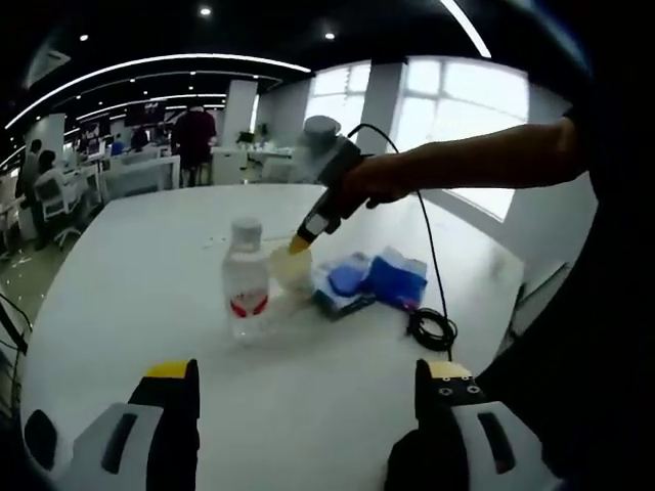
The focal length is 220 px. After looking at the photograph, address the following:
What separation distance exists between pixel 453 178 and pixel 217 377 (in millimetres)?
376

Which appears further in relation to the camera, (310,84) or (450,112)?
(310,84)

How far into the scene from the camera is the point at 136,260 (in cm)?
37.6

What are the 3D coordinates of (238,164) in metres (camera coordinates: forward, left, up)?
(2.829, 1.213, 1.388)

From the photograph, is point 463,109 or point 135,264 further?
point 463,109

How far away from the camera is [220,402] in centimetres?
20.1

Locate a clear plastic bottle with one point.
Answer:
(246, 278)

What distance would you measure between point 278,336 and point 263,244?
0.258 meters

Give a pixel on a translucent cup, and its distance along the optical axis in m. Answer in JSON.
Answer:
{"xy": [292, 272], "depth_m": 0.322}

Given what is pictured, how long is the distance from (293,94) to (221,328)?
5352 millimetres

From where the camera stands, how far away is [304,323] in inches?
13.13

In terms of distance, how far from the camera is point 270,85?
4.206 m

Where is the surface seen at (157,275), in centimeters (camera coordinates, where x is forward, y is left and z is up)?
(35.3, 33.9, -3.6)

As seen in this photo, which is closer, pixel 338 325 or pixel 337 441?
pixel 337 441

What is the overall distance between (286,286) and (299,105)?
193.81 inches

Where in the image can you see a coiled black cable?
(432,327)

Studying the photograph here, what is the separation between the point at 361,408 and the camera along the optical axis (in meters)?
0.224

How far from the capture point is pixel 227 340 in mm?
281

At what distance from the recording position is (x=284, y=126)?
4455 millimetres

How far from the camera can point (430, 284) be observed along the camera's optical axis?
47.3cm
